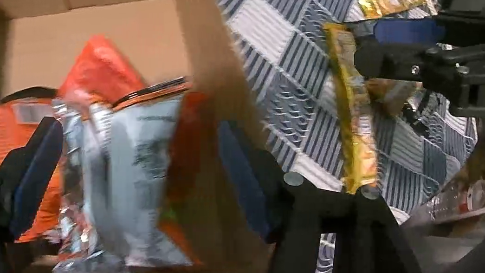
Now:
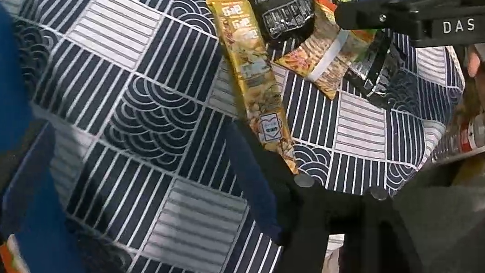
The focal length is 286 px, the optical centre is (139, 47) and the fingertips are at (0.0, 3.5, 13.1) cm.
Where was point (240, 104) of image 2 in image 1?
[344, 106]
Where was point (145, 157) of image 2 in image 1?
[283, 133]
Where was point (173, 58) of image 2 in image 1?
[300, 62]
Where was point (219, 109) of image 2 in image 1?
[327, 109]
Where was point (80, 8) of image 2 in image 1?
[236, 5]
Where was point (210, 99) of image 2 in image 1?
[322, 100]
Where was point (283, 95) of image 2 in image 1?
[370, 107]
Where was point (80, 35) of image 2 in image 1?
[238, 26]
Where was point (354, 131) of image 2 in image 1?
[403, 148]
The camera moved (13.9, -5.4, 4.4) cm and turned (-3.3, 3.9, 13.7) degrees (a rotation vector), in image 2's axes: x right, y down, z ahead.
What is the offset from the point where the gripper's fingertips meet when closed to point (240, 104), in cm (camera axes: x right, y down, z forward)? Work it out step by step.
Same point in image 1: (344, 106)
Lens distortion: too large to triangulate
Depth ≈ 23.8 cm
Right of the camera ≈ 9.0 cm
Down from the camera ≈ 5.0 cm
From the fingertips = (right, down, depth) - fingertips = (9.0, 5.0, 23.8) - (0.0, 3.5, 13.1) = (9.0, 1.5, 10.7) cm
Between the fingers? no
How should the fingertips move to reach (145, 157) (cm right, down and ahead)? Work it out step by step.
Same point in image 1: (283, 133)
Lens distortion: too large to triangulate
Depth ≈ 22.7 cm
Right of the camera ≈ 0.5 cm
Down from the camera ≈ 9.3 cm
From the fingertips = (right, down, depth) - fingertips = (0.5, 9.3, 22.7) - (0.0, 3.5, 13.1) = (0.5, 5.8, 9.6) cm
Between the fingers? no
